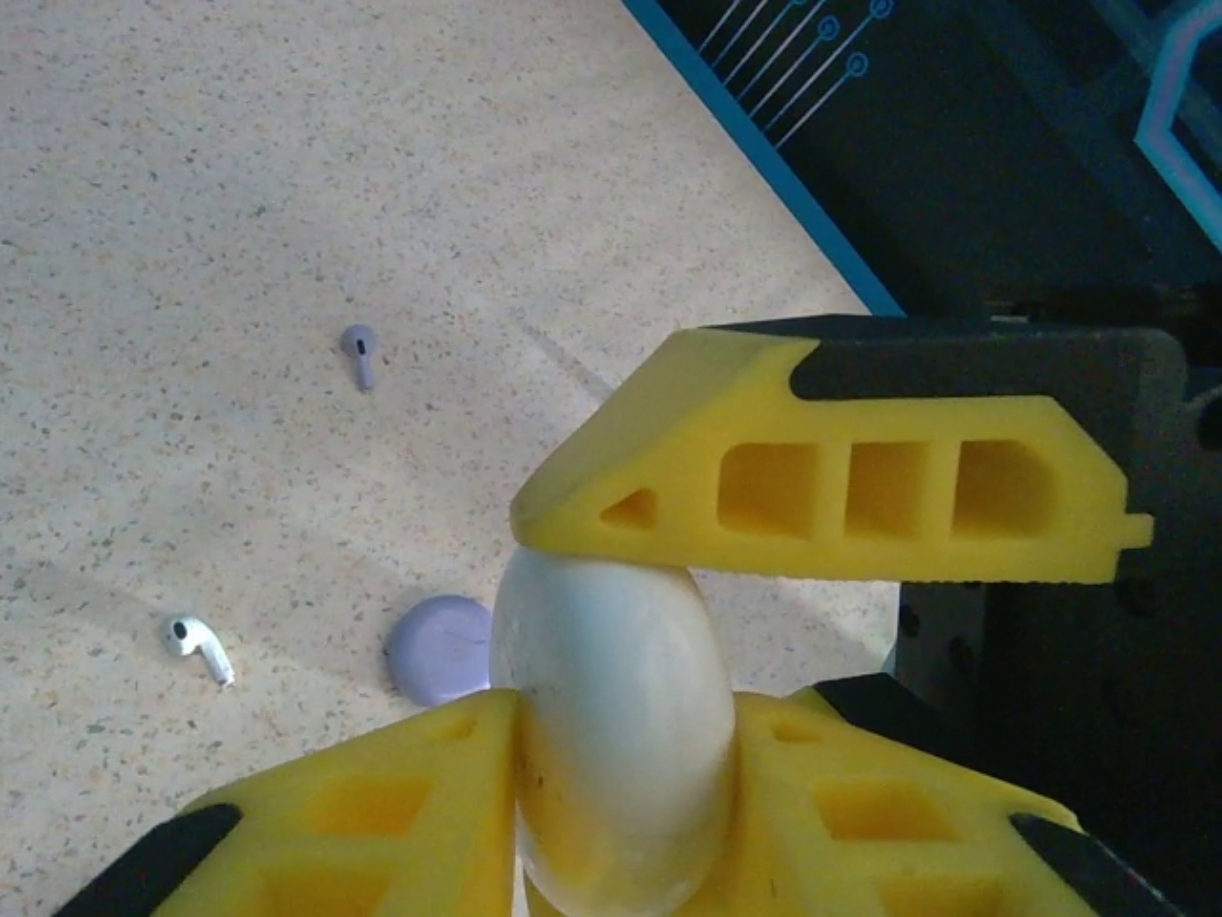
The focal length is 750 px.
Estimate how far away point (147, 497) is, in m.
0.293
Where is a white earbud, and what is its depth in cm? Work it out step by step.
Position in the image: (186, 633)
Edge pixels: (167, 624), (231, 665)
Size in the image = √((231 - 167)² + (665 - 624)²) = 76 px
Real size ≈ 2.8 cm
Depth = focal length × real size / size in the image = 750 × 2.8 / 76 = 27.6 cm
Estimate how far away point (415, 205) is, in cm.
41.9
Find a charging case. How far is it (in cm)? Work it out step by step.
Position in the image: (602, 650)
Edge pixels: (526, 732), (734, 732)
Size in the image = 734 - 526 = 208 px
Real size ≈ 2.3 cm
Depth = focal length × real size / size in the image = 750 × 2.3 / 208 = 8.3 cm
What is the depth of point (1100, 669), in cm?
10.1
